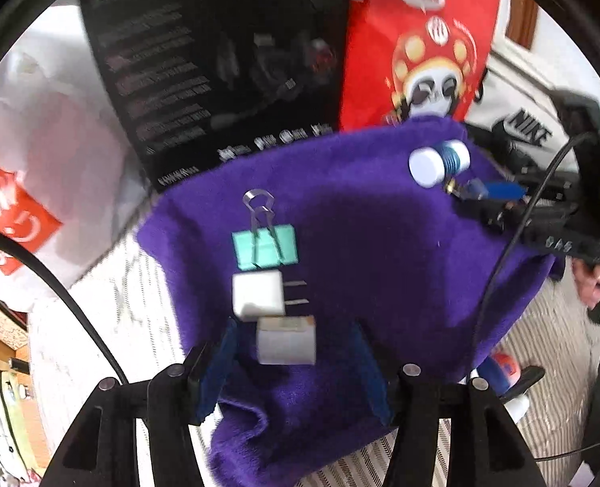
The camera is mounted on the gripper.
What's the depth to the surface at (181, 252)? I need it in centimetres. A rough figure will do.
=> 15
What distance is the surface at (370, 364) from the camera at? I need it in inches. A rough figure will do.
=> 3
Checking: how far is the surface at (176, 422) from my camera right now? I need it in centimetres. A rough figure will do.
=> 5
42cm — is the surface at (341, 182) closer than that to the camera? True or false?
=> True
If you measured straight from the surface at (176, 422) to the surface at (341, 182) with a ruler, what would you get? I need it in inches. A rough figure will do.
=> 8
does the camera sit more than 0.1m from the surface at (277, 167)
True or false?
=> True
